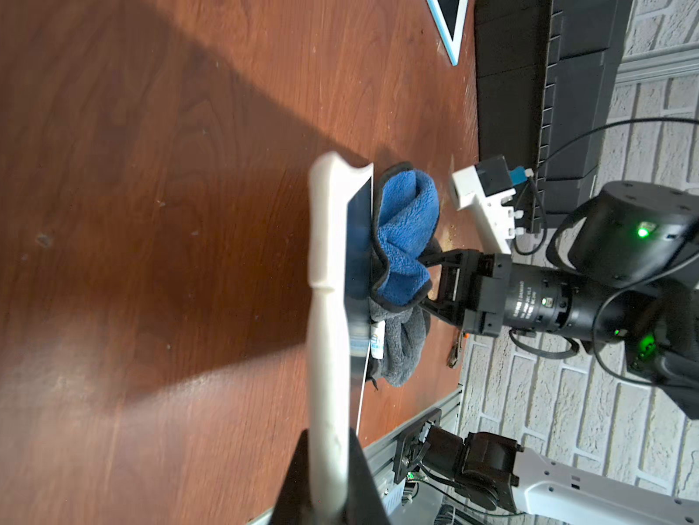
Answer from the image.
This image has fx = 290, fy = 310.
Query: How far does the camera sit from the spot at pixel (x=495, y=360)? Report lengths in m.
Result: 0.749 metres.
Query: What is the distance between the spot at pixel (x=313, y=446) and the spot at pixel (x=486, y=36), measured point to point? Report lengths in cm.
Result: 57.8 centimetres.
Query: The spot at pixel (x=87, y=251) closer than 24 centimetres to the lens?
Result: Yes.
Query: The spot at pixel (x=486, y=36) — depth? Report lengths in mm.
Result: 469 millimetres.
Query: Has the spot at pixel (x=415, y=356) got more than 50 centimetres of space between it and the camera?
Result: No.
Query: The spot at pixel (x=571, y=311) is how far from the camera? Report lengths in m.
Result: 0.273 metres.
